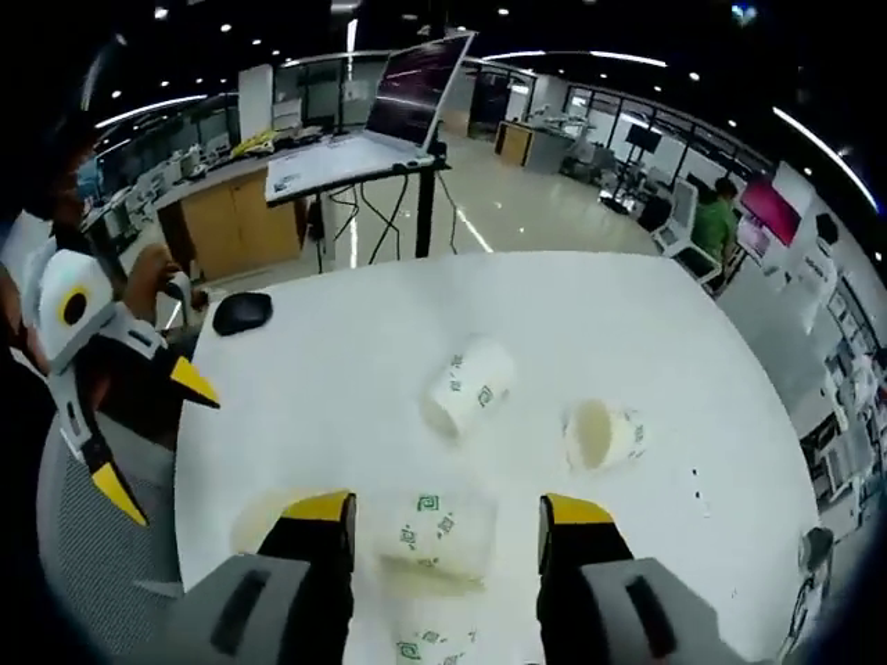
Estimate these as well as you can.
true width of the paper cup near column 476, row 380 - 6 cm.
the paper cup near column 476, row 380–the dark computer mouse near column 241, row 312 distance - 33 cm.
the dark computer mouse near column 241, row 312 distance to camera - 33 cm.
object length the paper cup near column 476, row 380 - 10 cm.
